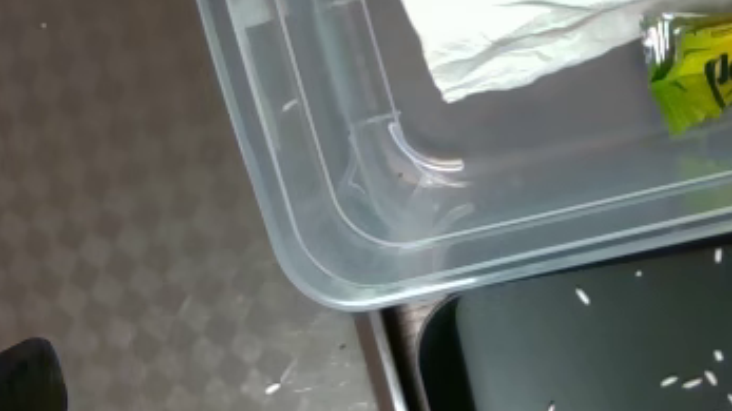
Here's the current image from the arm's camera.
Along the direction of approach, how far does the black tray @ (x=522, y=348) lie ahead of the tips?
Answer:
Roughly 0.14 meters
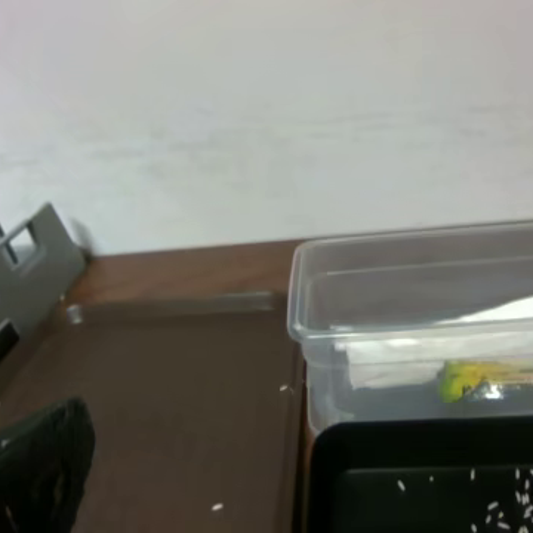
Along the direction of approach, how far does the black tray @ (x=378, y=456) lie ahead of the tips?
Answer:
Roughly 0.18 meters
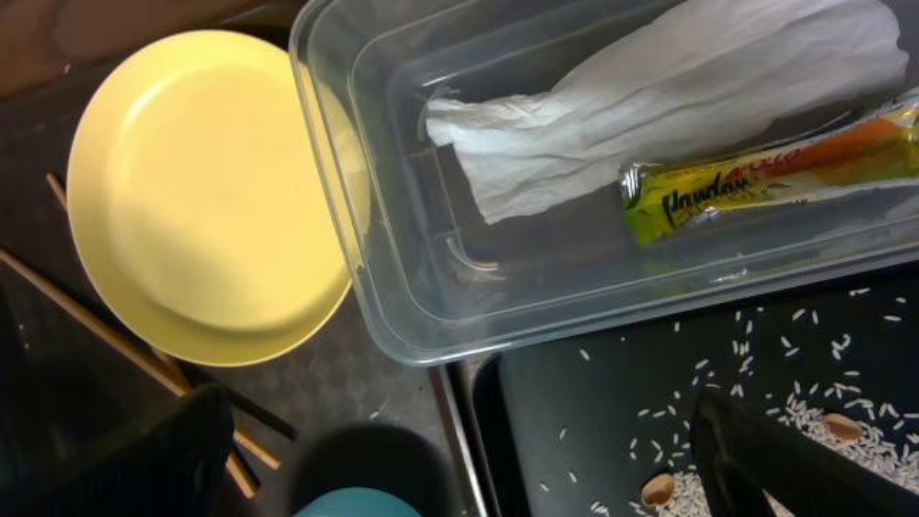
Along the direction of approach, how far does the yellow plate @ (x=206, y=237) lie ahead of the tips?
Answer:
Roughly 0.19 meters
